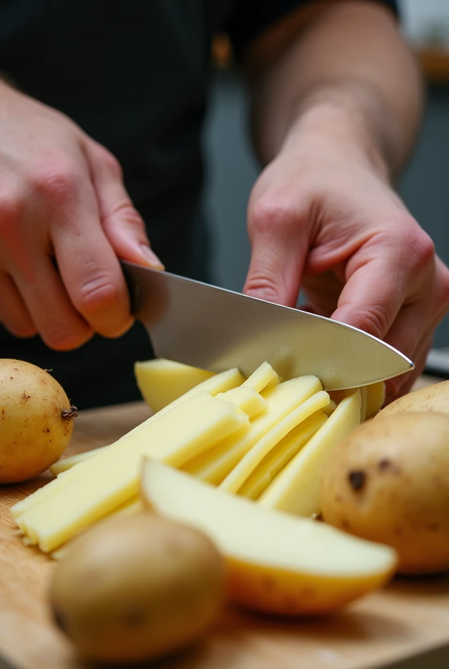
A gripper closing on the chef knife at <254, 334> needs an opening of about 4.2 cm.
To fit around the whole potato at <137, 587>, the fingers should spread 5.4 cm.
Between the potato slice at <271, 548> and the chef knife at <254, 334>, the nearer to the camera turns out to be the potato slice.
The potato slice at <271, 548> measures 3.9 cm across.
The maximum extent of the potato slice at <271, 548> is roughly 9.9 cm.
